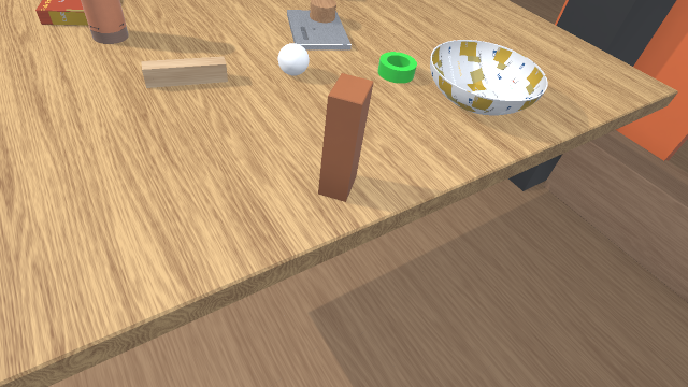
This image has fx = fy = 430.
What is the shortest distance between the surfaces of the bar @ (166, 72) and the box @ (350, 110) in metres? approximately 0.197 m
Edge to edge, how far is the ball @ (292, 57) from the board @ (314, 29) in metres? approximately 0.046 m
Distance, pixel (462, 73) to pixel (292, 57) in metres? approximately 0.237 m
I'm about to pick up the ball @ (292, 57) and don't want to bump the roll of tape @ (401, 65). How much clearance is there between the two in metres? approximately 0.098 m
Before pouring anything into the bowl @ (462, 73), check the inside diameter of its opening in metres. approximately 0.144 m
